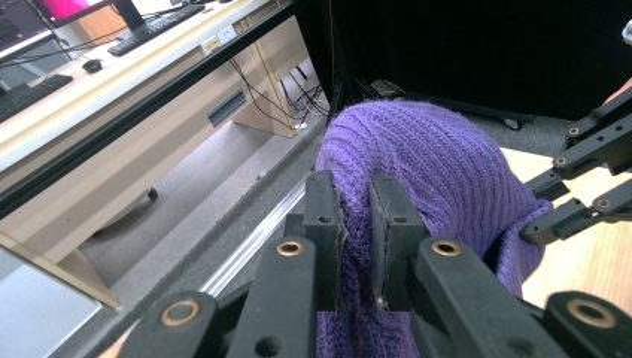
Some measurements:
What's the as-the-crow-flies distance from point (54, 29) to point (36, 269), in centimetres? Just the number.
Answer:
97.7
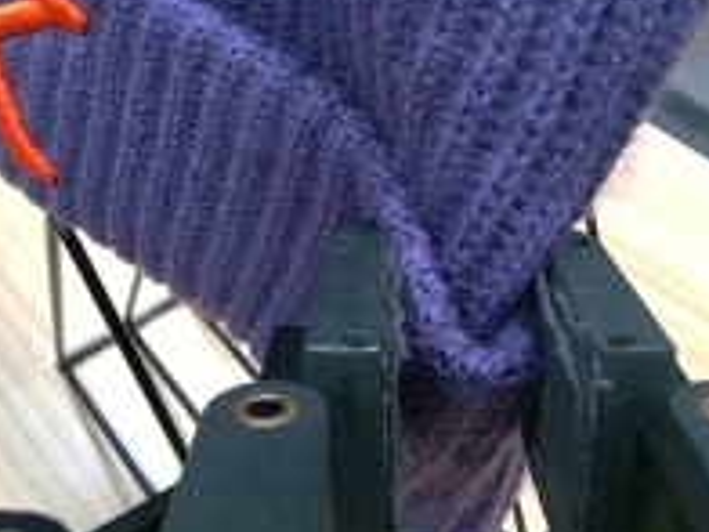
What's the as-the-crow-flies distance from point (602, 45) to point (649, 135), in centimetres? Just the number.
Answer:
41.6
